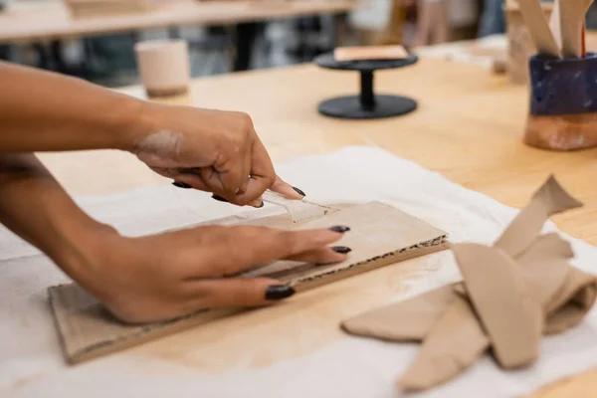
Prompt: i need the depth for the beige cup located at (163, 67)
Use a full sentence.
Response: Looking through the camera, the beige cup located at (163, 67) is about 59.2 inches away.

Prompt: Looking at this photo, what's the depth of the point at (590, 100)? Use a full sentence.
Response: Relative to the camera, the point at (590, 100) sits at a depth of 41.8 inches.

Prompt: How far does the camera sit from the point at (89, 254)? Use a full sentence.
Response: From the lens, the point at (89, 254) is about 28.3 inches away.

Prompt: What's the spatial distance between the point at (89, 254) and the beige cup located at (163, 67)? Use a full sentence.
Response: Between the point at (89, 254) and the beige cup located at (163, 67), the distance is 32.6 inches.

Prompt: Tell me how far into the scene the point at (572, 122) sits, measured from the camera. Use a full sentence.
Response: The camera depth at the point at (572, 122) is 42.7 inches.

